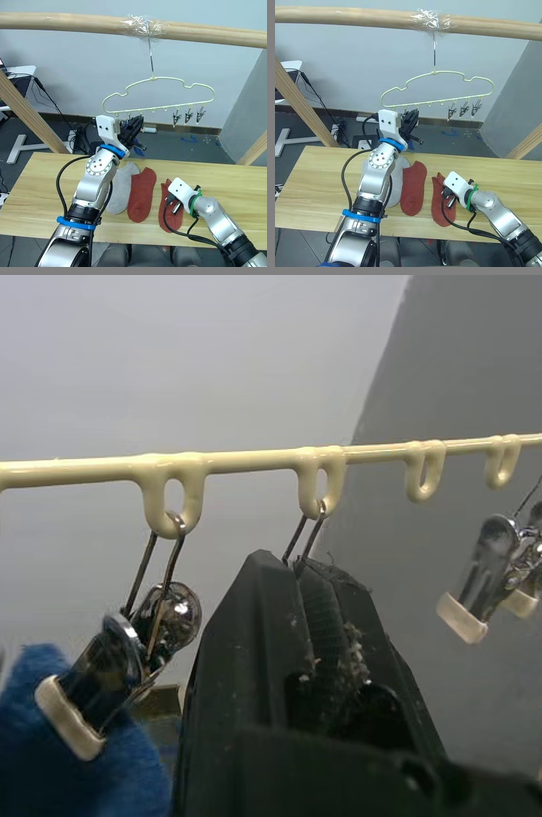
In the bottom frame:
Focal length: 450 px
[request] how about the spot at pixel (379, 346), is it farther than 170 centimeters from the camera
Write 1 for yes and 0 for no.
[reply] 0
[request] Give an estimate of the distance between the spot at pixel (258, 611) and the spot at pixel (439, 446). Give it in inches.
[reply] It's about 4 inches.
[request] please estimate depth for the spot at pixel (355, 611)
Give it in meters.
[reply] 0.08 meters, roughly.
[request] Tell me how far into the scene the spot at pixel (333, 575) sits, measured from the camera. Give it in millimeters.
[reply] Maybe 88 millimeters.
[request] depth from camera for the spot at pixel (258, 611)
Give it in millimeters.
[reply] Roughly 72 millimeters from the viewpoint.
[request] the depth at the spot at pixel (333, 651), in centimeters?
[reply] About 7 centimeters.
